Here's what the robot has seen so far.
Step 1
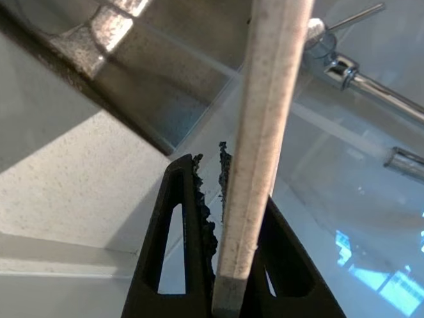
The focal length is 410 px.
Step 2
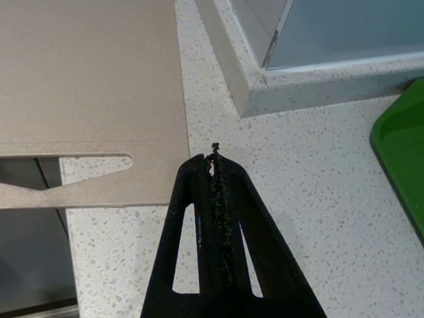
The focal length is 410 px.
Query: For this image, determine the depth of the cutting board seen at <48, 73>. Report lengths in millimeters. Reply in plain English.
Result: The cutting board seen at <48, 73> has a depth from the camera of 384 mm.
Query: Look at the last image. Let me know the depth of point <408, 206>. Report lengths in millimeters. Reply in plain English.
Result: Point <408, 206> has a depth from the camera of 357 mm.
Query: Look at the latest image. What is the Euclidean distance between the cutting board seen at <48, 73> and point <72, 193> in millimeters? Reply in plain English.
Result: Measured point to point, the cutting board seen at <48, 73> and point <72, 193> are 134 mm apart.
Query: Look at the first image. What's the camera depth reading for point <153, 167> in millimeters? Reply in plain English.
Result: The distance from the camera to point <153, 167> is 556 mm.
